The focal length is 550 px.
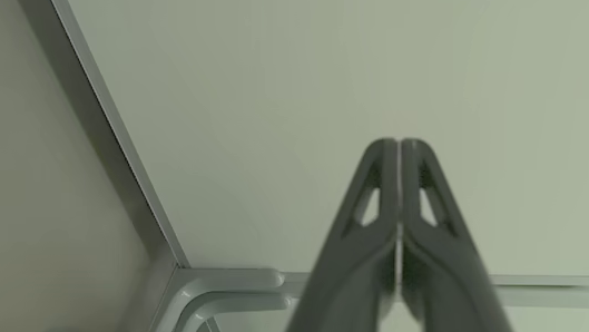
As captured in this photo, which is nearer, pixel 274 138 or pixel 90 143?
pixel 274 138

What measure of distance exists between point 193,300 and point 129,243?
144 mm

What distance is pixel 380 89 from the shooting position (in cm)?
64.6

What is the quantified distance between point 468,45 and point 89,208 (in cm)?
58.1

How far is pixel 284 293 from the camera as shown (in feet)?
3.035

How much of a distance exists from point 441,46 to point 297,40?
0.166m

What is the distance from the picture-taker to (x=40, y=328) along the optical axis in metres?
0.747

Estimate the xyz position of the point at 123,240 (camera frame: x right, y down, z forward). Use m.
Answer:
(-0.266, 0.115, 0.917)

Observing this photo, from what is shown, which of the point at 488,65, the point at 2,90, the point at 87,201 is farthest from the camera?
the point at 87,201

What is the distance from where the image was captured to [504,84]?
1.983ft

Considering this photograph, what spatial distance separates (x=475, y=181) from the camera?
71.1 cm

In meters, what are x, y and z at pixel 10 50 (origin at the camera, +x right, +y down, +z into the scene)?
(-0.333, -0.139, 0.685)

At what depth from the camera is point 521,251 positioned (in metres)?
0.782

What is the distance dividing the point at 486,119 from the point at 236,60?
0.313 m

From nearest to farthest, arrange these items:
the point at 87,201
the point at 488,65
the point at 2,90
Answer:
the point at 488,65, the point at 2,90, the point at 87,201

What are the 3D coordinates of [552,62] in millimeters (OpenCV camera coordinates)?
(292, -117, 570)

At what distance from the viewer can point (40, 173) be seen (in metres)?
0.741

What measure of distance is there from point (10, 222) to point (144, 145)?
0.182 m

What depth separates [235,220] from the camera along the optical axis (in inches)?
33.55

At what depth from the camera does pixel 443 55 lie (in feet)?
1.958

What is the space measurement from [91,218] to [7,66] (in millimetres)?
254

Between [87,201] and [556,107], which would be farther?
[87,201]
